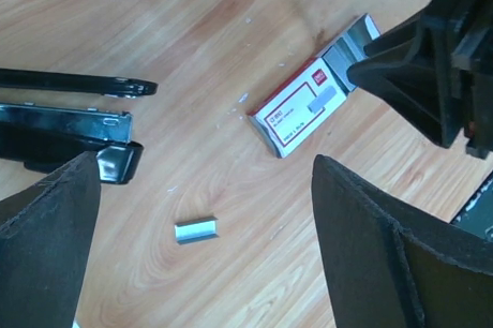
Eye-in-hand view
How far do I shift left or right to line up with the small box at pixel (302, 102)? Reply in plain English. Around 2.7 inches to the right.
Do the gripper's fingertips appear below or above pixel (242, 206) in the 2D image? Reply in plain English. In the 2D image, the gripper's fingertips are above pixel (242, 206).
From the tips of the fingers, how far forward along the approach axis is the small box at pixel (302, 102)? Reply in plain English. Looks like 5.1 inches.
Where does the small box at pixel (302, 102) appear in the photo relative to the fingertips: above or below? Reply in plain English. The small box at pixel (302, 102) appears above the fingertips in the photo.
